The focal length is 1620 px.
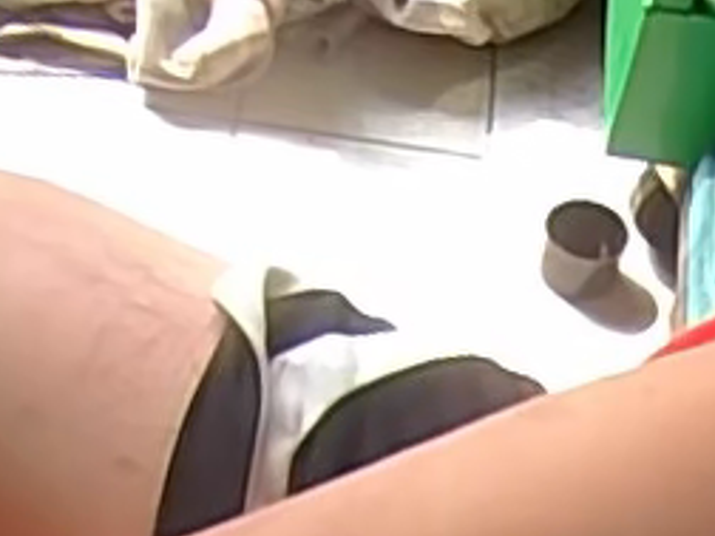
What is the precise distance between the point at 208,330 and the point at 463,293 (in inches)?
32.58

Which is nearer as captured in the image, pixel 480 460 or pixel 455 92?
pixel 480 460

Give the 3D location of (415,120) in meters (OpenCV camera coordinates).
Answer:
(0.044, -0.114, 1.261)

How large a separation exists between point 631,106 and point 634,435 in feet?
2.35

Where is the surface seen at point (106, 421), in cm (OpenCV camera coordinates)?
(-6.7, 4.1, 43.2)

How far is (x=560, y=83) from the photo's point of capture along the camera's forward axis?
1299 millimetres

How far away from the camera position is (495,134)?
4.136 ft

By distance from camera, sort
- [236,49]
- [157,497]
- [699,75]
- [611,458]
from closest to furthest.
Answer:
[611,458] < [157,497] < [699,75] < [236,49]

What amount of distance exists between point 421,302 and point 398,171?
0.10 meters

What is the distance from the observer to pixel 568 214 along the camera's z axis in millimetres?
1164

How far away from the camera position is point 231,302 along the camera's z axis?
443 mm

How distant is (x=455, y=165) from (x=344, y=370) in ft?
2.71

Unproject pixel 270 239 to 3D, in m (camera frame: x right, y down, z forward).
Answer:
(-0.067, -0.022, 1.251)

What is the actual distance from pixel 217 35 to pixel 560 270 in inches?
12.06

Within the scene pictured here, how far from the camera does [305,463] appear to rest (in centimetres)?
42.7

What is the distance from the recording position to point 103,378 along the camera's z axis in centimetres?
43.6

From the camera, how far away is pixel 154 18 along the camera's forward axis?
3.982 feet

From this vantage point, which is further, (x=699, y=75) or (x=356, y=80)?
(x=356, y=80)

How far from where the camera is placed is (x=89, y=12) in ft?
4.06

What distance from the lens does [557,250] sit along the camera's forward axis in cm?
114.6

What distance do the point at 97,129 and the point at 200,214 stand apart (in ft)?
0.33

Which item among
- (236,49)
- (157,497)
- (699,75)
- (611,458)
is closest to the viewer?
(611,458)

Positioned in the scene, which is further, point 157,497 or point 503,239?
point 503,239
